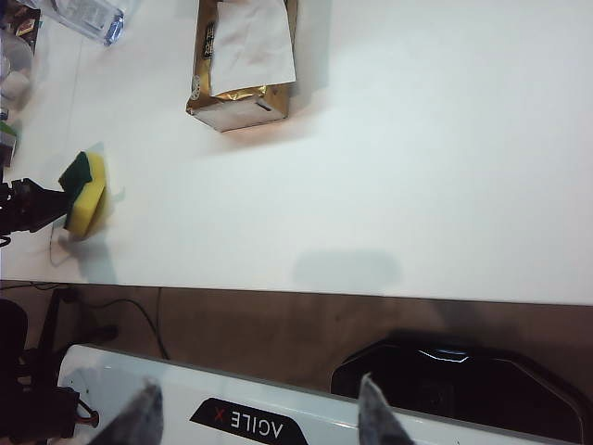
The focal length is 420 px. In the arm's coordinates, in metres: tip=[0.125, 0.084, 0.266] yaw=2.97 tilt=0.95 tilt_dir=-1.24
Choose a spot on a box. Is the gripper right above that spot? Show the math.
Box: at (256, 106)
Spot straight below the gripper: (568, 339)
Gap right in the image ~ -0.187 m
Gap up in the image ~ 0.221 m
Image right, in the arm's axes = (cos(yaw), sin(yaw)) = (cos(2.97), sin(2.97)) = (-0.985, 0.171)
Image up, in the arm's axes = (-sin(yaw), cos(yaw)) = (-0.171, -0.985)
Move = gap right * image right + gap up * image up = -0.187 * (-0.985, 0.171) + 0.221 * (-0.171, -0.985) = (0.146, -0.250) m
Target = tip + move = (0.125, 0.084) + (0.146, -0.250) = (0.271, -0.166) m
Length of the move = sqrt(0.146**2 + (-0.250)**2) = 0.290 m
Lined up (within 0.02 m)? 0.290 >= 0.02, so no
